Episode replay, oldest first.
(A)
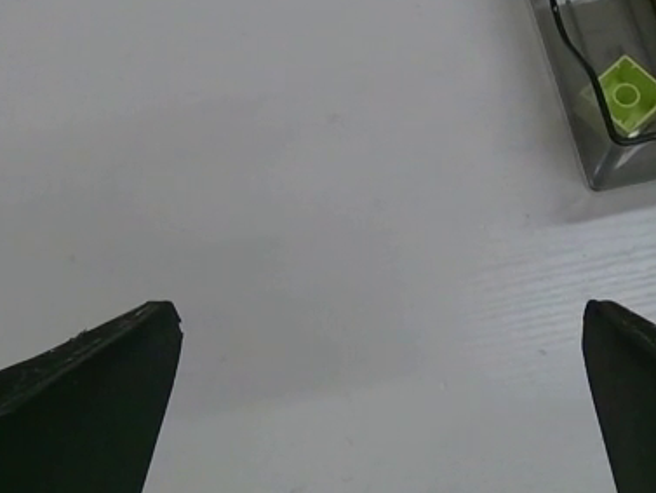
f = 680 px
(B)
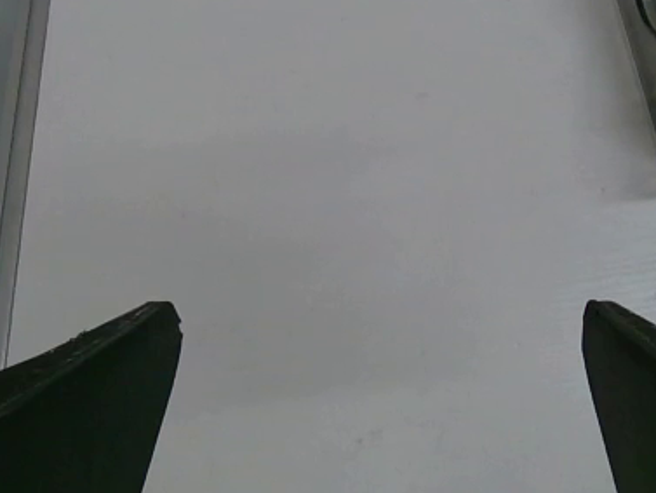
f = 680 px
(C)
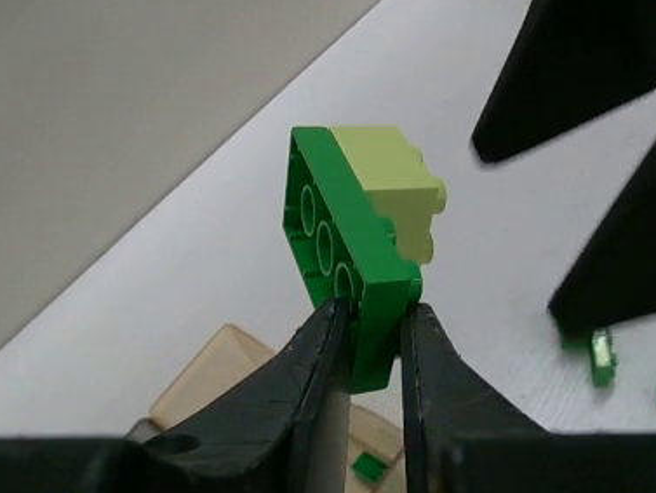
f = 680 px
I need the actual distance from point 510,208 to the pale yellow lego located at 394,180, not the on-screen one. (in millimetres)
about 422 millimeters

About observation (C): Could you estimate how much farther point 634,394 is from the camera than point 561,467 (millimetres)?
about 408 millimeters

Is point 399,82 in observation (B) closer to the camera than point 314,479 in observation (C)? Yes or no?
no

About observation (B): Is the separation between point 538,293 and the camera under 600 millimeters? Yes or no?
yes

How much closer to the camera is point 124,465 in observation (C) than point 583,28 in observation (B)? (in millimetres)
339 millimeters

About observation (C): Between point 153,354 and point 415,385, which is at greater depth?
point 153,354

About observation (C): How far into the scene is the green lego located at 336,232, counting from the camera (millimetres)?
about 149 millimeters

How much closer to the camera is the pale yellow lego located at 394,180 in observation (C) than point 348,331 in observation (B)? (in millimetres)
195 millimeters

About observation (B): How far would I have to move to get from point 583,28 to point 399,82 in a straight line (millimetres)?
about 112 millimeters

